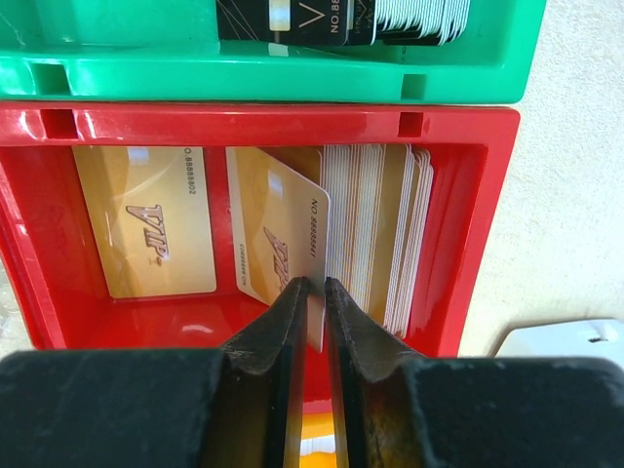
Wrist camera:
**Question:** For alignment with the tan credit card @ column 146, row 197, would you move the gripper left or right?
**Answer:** Left

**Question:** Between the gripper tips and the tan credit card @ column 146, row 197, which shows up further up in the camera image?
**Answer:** The tan credit card @ column 146, row 197

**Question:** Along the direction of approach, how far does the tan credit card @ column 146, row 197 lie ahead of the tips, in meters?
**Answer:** Approx. 0.049 m

